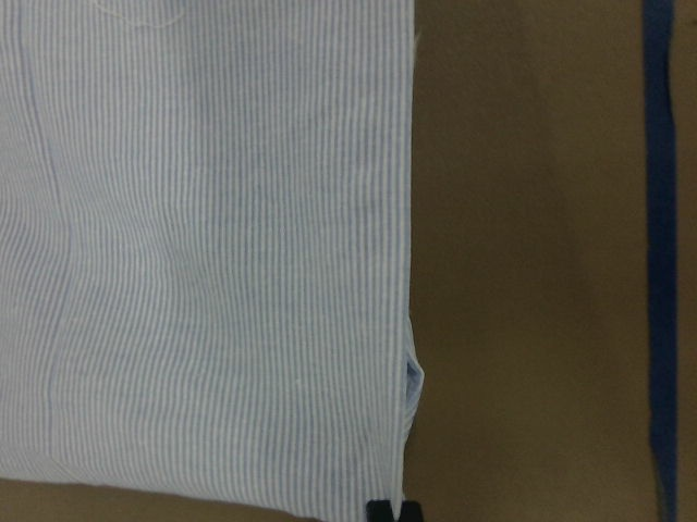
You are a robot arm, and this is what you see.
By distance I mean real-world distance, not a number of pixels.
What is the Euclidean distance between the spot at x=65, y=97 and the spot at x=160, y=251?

Roughly 74 mm.

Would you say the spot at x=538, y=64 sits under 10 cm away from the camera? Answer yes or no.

no

